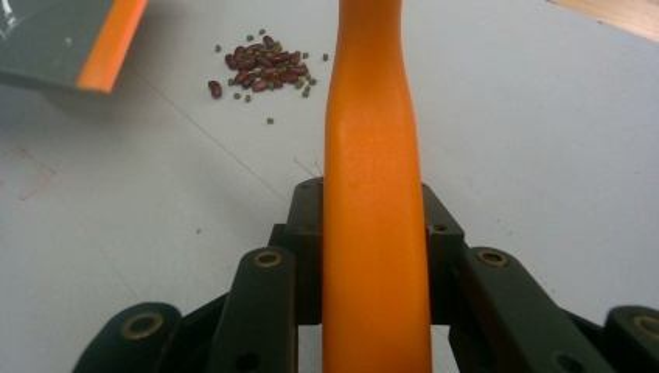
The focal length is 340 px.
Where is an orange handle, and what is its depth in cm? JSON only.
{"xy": [376, 305], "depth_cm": 6.9}
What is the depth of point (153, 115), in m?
0.240
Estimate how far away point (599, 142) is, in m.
0.223
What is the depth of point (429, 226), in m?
0.080
